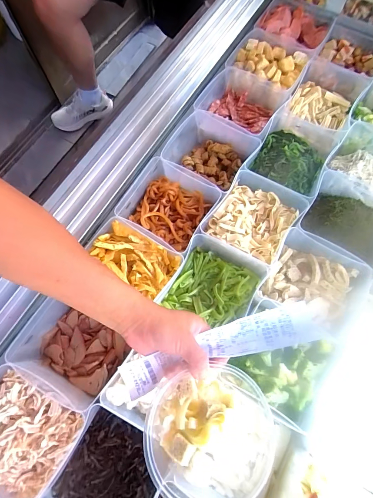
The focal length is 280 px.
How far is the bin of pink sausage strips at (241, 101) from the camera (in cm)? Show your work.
Endpoints: (208, 85), (272, 115)
Real size ≈ 18.1 cm
Size in the image = √((272 − 208)² + (115 − 85)²) = 71 px
Depth = focal length × real size / size in the image = 280 × 18.1 / 71 = 71.4 cm
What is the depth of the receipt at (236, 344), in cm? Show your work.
Endpoints: (122, 380), (326, 313)
Real size ≈ 30.6 cm
Size in the image = √((326 − 122)² + (380 − 313)²) = 215 px
Depth = focal length × real size / size in the image = 280 × 30.6 / 215 = 39.9 cm
